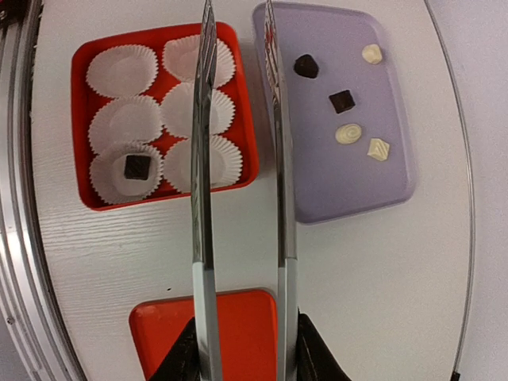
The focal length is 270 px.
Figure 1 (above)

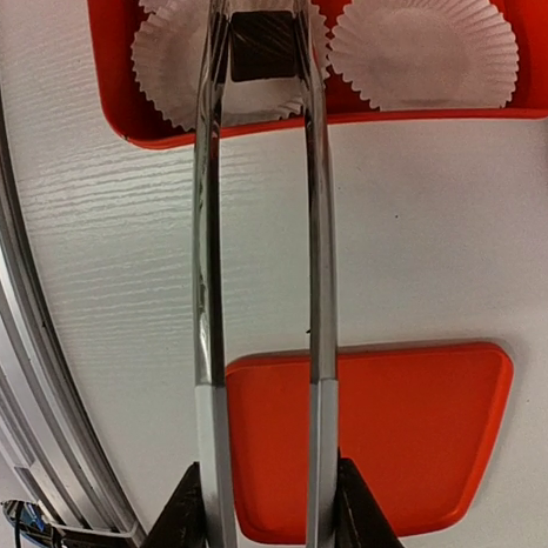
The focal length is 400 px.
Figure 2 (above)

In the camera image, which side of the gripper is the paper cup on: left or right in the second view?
right
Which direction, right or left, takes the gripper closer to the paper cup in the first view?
left
